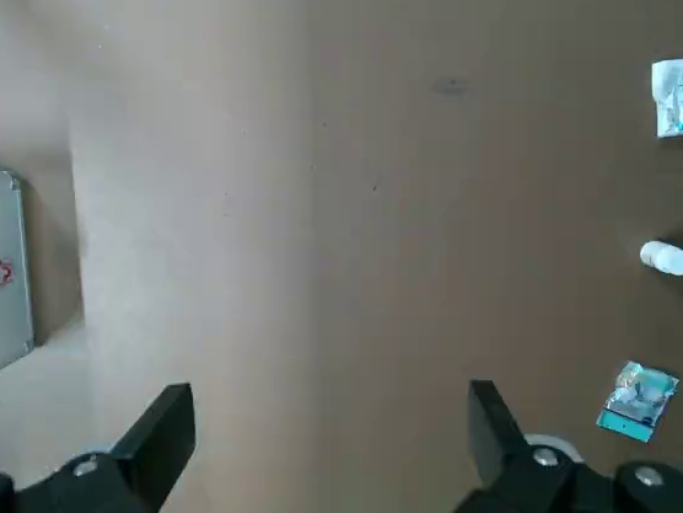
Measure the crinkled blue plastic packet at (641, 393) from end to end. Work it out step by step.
True size ≈ 9.9 cm
Edge pixels: (623, 433), (654, 369)
Apparent size = sqrt((654 - 623)^2 + (433 - 369)^2) = 71 px
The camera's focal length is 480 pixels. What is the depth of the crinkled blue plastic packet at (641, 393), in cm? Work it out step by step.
Depth = focal length * true size / apparent size = 480 * 9.9 / 71 = 66.9 cm
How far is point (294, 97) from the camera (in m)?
0.60
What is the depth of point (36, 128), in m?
0.62
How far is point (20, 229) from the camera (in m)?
0.62
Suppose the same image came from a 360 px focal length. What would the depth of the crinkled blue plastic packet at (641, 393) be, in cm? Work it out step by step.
Depth = focal length * true size / apparent size = 360 * 9.9 / 71 = 50.2 cm
